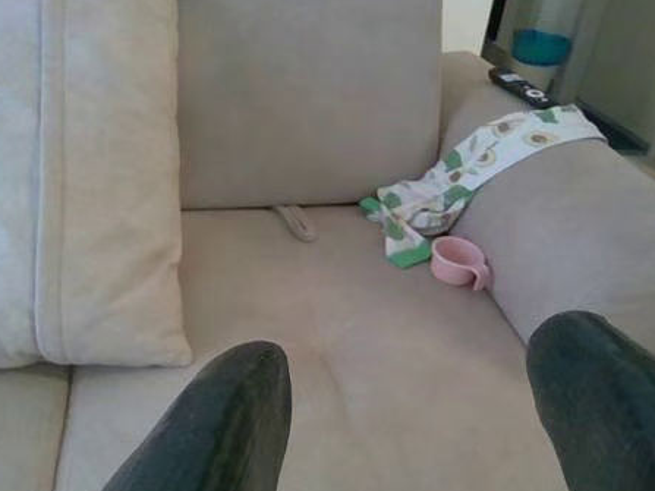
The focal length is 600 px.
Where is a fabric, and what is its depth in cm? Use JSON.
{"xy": [421, 208], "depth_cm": 96.5}
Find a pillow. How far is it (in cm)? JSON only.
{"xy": [578, 232], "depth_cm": 78.1}
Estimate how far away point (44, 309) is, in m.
0.616
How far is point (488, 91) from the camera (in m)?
1.047
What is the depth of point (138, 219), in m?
0.686
